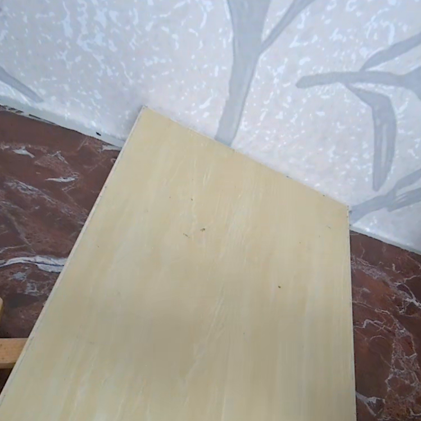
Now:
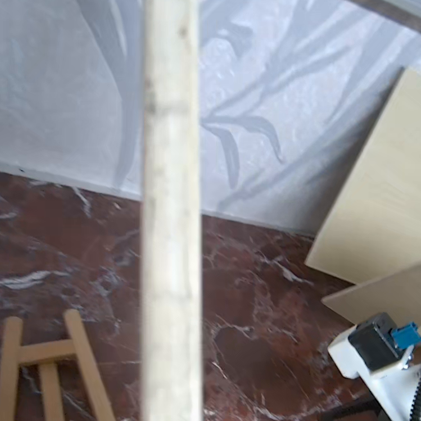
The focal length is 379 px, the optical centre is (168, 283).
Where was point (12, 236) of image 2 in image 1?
[62, 205]
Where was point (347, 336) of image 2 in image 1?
moved
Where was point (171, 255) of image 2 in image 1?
moved
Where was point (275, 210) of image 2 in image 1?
out of view
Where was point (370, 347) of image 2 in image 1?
moved
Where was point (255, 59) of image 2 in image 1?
out of view
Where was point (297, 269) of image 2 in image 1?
out of view
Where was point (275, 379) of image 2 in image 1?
out of view
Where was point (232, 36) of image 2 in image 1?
out of view
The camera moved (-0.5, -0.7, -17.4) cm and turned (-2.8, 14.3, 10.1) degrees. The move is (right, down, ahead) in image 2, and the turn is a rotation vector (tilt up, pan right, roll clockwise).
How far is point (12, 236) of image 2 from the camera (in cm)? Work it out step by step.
In image 1: (62, 205)
Lens distortion: small, but non-square pixels can throw off triangulation
Depth ≈ 54.5 cm
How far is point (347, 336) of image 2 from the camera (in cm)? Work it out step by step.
In image 1: it moved, so can't triangulate
Depth ≈ 30.2 cm
